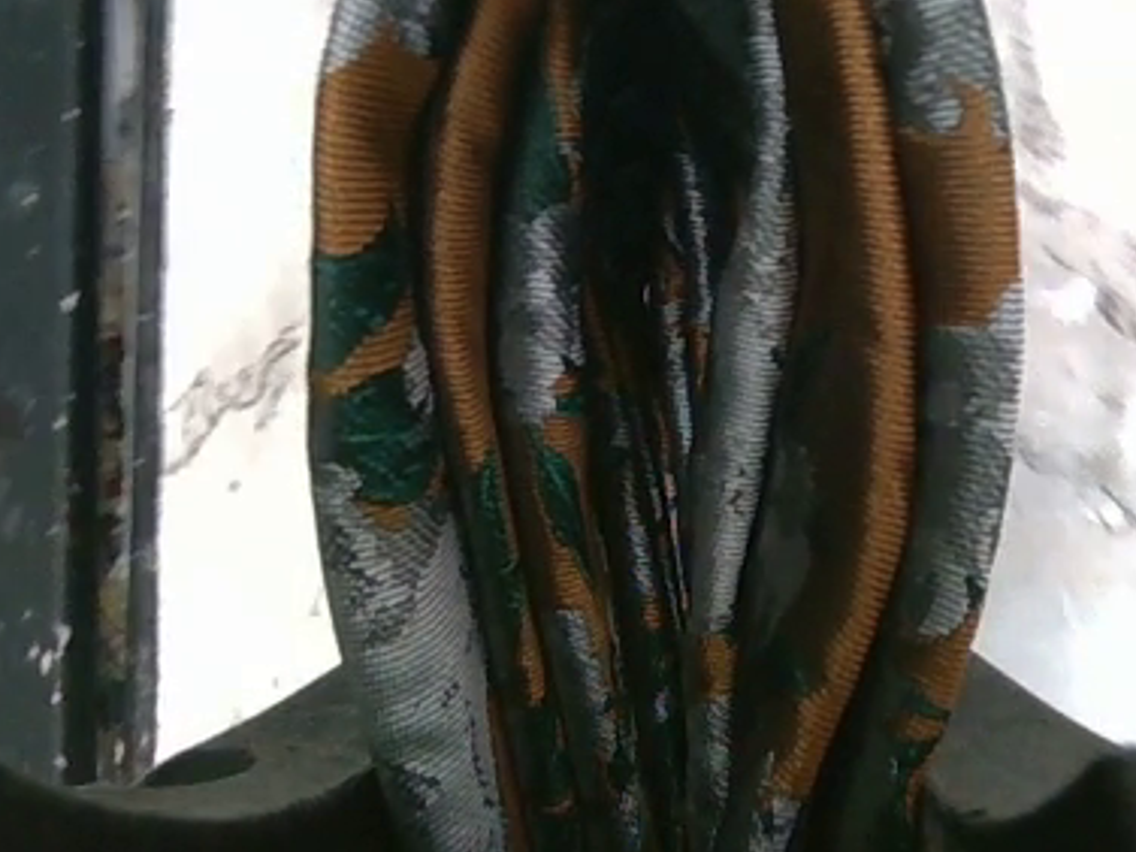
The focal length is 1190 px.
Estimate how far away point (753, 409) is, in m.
0.075
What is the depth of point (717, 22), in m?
0.073
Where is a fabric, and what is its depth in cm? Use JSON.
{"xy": [669, 291], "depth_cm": 8.4}
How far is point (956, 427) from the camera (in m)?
0.065
